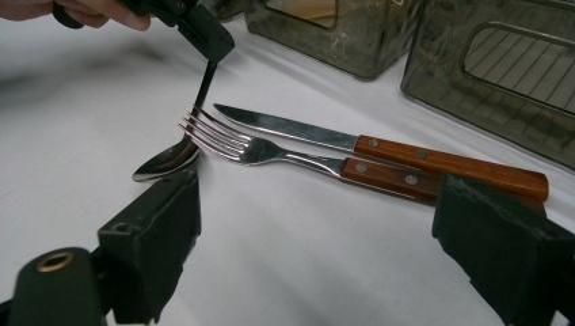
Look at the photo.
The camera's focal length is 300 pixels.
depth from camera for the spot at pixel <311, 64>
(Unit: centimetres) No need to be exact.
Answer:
25
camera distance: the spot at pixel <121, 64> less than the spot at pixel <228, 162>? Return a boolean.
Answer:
false
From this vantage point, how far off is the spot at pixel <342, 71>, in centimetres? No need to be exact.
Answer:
24
